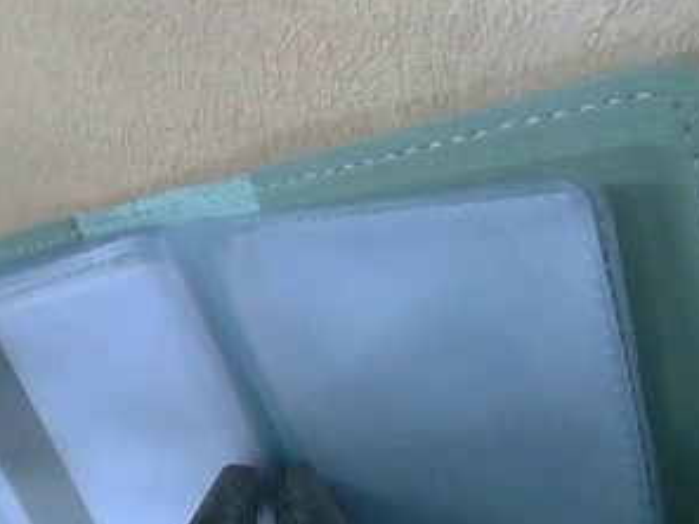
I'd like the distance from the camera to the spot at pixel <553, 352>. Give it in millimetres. Roughly 111 millimetres.
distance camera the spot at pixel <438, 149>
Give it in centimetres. Roughly 11.4 centimetres from the viewpoint.
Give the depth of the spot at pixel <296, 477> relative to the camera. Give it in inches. Looks like 5.2 inches.
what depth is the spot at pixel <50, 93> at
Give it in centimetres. Depth: 14.8 centimetres.
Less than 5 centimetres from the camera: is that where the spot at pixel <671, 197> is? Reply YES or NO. NO
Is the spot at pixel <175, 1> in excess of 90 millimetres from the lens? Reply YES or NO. YES
